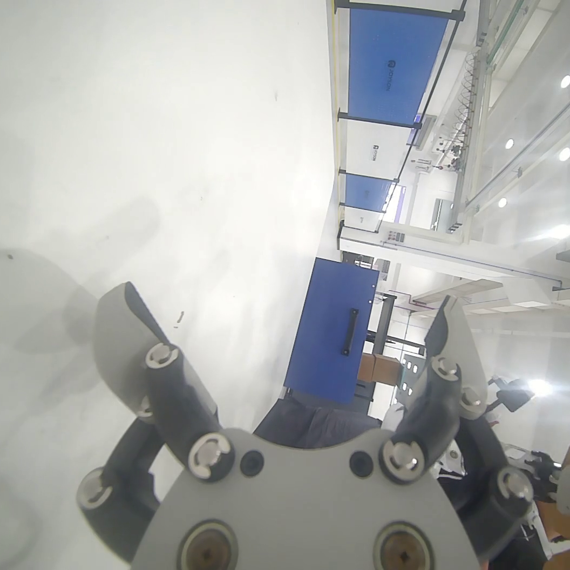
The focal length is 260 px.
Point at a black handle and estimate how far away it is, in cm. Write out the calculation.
Pixel: (354, 311)
Opposite edges: (345, 355), (355, 308)
Span in the image = sqrt((355 - 345)^2 + (355 - 308)^2) = 48 px
Physical span: about 14.1 cm
Distance from the camera = focal length * physical span / span in the image = 260 * 14.1 / 48 = 76.4 cm
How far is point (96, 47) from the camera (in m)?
0.080
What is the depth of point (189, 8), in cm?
11.2
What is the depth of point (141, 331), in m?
0.086
